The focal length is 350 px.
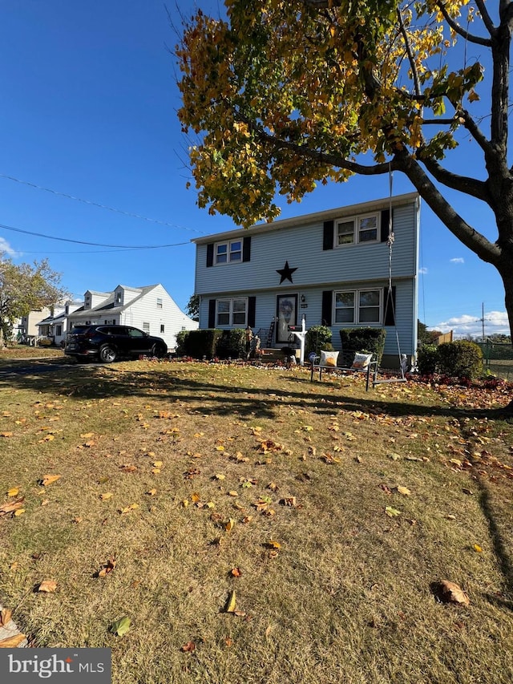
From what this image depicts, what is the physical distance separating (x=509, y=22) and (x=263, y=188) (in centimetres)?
465

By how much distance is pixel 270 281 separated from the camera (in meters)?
17.0

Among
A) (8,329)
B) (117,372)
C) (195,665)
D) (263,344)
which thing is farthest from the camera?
(8,329)

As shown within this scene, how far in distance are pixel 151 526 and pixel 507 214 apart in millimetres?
6341

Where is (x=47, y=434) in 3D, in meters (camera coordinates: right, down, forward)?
(-2.73, 1.21, 4.56)

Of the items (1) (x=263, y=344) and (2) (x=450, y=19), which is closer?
(2) (x=450, y=19)

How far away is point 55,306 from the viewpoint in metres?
43.2

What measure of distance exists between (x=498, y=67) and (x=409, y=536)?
707 cm

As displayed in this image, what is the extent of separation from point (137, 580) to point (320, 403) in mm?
4847

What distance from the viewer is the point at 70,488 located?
319 cm

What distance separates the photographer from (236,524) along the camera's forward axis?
2.73m

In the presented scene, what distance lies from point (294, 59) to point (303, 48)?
381 millimetres

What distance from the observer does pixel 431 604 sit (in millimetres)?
2016

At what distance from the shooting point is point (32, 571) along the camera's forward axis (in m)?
2.19

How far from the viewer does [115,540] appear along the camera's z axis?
2.49m

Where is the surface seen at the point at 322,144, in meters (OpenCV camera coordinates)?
(1.39, -4.15, 7.34)

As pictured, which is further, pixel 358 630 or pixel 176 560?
pixel 176 560

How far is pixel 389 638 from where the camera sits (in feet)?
5.88

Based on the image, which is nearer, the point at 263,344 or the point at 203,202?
the point at 203,202

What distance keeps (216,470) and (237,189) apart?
568 centimetres

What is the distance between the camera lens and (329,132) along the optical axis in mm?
7195

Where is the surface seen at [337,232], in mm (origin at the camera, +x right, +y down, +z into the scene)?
(3538, -4823, 15328)

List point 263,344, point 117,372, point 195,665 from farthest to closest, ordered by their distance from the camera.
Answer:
1. point 263,344
2. point 117,372
3. point 195,665
